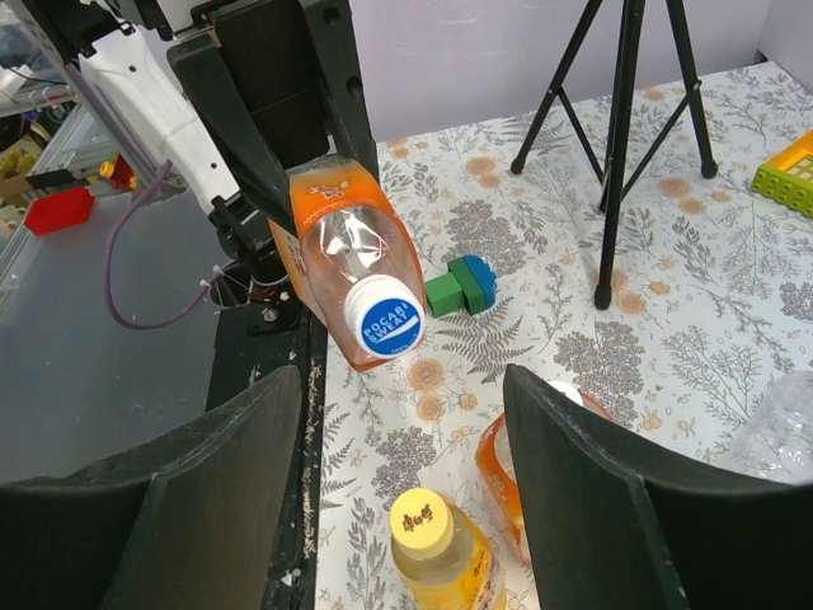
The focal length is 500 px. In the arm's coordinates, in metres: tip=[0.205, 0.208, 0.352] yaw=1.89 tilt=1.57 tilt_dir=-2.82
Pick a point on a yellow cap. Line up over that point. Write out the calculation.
Yellow cap: pixel (422, 524)
Where the gripper would land: (449, 508)
Offset right in the image ≈ -0.013 m
Offset up in the image ≈ -0.006 m
Image right, in the arm's axes = (cos(yaw), sin(yaw)) = (cos(1.89), sin(1.89)) = (-0.314, 0.949)
Image up, in the arm's axes = (-sin(yaw), cos(yaw)) = (-0.949, -0.314)
Move = offset right * image right + offset up * image up = -0.013 * (-0.314, 0.949) + (-0.006) * (-0.949, -0.314) = (0.010, -0.010) m
New position = tip + move = (0.205, 0.208) + (0.010, -0.010) = (0.215, 0.198) m
Length of the move = sqrt(0.010^2 + (-0.010)^2) = 0.014 m
Lined up before the move (within 0.02 m)? 0.014 < 0.02, so yes
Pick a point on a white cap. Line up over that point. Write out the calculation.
White cap: pixel (385, 317)
Where the gripper would land: (449, 508)
Offset right in the image ≈ -0.011 m
Offset up in the image ≈ 0.044 m
Image right, in the arm's axes = (cos(yaw), sin(yaw)) = (cos(1.89), sin(1.89)) = (-0.314, 0.949)
Image up, in the arm's axes = (-sin(yaw), cos(yaw)) = (-0.949, -0.314)
Move = offset right * image right + offset up * image up = -0.011 * (-0.314, 0.949) + 0.044 * (-0.949, -0.314) = (-0.038, -0.024) m
New position = tip + move = (0.205, 0.208) + (-0.038, -0.024) = (0.167, 0.184) m
Length of the move = sqrt((-0.038)^2 + (-0.024)^2) = 0.045 m
Lined up before the move (within 0.02 m)? 0.045 >= 0.02, so no
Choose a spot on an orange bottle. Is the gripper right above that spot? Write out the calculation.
Orange bottle: pixel (351, 257)
Where the gripper would land: (449, 508)
Offset right in the image ≈ -0.028 m
Offset up in the image ≈ 0.081 m
Image right, in the arm's axes = (cos(yaw), sin(yaw)) = (cos(1.89), sin(1.89)) = (-0.314, 0.949)
Image up, in the arm's axes = (-sin(yaw), cos(yaw)) = (-0.949, -0.314)
Move = offset right * image right + offset up * image up = -0.028 * (-0.314, 0.949) + 0.081 * (-0.949, -0.314) = (-0.068, -0.052) m
New position = tip + move = (0.205, 0.208) + (-0.068, -0.052) = (0.137, 0.156) m
Length of the move = sqrt((-0.068)^2 + (-0.052)^2) = 0.086 m
Lined up (within 0.02 m)? 0.086 >= 0.02, so no
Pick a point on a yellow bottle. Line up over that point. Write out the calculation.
Yellow bottle: pixel (450, 571)
Where the gripper would land: (449, 508)
Offset right in the image ≈ -0.004 m
Offset up in the image ≈ -0.019 m
Image right, in the arm's axes = (cos(yaw), sin(yaw)) = (cos(1.89), sin(1.89)) = (-0.314, 0.949)
Image up, in the arm's axes = (-sin(yaw), cos(yaw)) = (-0.949, -0.314)
Move = offset right * image right + offset up * image up = -0.004 * (-0.314, 0.949) + (-0.019) * (-0.949, -0.314) = (0.019, 0.002) m
New position = tip + move = (0.205, 0.208) + (0.019, 0.002) = (0.224, 0.210) m
Length of the move = sqrt(0.019^2 + 0.002^2) = 0.019 m
Lined up before the move (within 0.02 m)? 0.019 < 0.02, so yes
